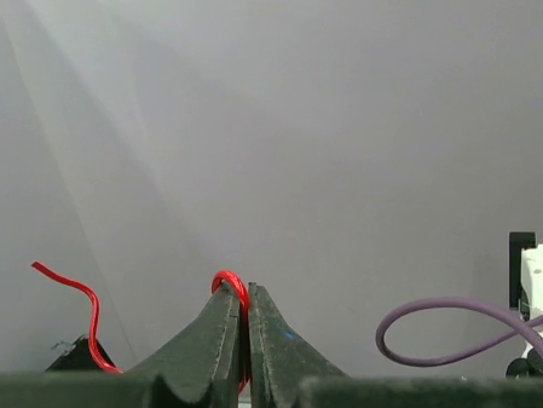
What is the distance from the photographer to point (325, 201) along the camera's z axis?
74.4 centimetres

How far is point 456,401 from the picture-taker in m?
0.032

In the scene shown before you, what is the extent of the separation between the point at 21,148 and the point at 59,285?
0.264 m

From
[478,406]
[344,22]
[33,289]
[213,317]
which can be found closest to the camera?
[478,406]

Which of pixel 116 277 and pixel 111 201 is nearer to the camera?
pixel 111 201

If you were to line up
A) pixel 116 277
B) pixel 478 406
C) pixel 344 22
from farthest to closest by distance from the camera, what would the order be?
pixel 116 277, pixel 344 22, pixel 478 406

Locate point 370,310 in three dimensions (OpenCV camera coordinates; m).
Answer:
(0.170, 0.183, 0.812)

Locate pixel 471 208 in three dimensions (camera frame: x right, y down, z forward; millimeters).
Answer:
(284, 8, 689)

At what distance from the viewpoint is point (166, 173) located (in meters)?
0.816

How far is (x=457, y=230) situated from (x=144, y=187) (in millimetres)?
526

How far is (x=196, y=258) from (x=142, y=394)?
861mm

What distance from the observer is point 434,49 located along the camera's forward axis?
0.606 metres

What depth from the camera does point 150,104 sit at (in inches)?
30.12

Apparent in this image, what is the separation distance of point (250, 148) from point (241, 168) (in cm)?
4.0

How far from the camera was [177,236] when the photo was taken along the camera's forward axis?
871 mm

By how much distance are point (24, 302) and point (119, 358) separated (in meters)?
0.303

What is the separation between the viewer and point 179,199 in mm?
830

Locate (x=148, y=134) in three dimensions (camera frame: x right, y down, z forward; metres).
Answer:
(-0.207, -0.114, 0.792)

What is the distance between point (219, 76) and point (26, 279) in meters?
0.494

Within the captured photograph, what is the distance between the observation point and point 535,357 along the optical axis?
0.308m

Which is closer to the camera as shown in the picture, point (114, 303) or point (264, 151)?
point (264, 151)

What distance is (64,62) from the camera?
0.797 m

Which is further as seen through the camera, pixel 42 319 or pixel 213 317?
pixel 42 319
